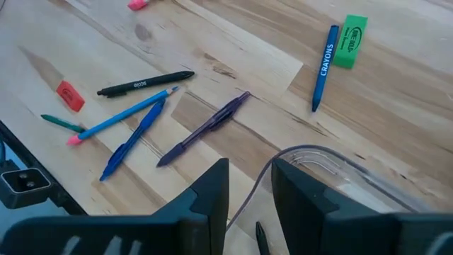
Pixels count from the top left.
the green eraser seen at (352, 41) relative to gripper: right by 11 cm, up by 6 cm and forward by 14 cm
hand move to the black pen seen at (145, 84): left by 12 cm, up by 1 cm and forward by 20 cm
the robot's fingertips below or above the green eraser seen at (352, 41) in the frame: below
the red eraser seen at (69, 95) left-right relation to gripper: left
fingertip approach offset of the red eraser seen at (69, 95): 24 cm
